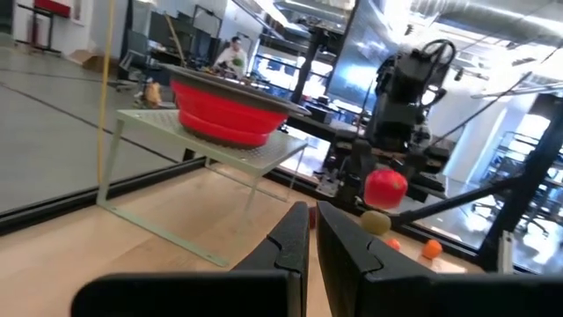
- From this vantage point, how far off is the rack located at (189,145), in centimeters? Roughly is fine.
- The range from the camera to the rack located at (189,145) is 37 centimeters.
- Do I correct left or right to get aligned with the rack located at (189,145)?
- Relative to the end effector, the rack located at (189,145) falls on the left.
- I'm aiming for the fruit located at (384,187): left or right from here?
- Measured against the claw, the fruit located at (384,187) lies right.
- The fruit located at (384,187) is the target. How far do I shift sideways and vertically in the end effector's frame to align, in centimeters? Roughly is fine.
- The alignment correction needed for the fruit located at (384,187) in the end effector's frame is 13 centimeters right and 12 centimeters down.
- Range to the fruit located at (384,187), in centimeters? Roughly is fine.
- Looking through the camera, the fruit located at (384,187) is about 40 centimeters away.
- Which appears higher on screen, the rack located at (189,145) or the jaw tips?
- In the picture, the rack located at (189,145) appears higher than the jaw tips.
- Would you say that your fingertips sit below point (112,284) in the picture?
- No.
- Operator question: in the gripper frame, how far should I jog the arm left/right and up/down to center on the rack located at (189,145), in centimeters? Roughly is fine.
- The alignment correction needed for the rack located at (189,145) in the gripper's own frame is 13 centimeters left and 5 centimeters down.
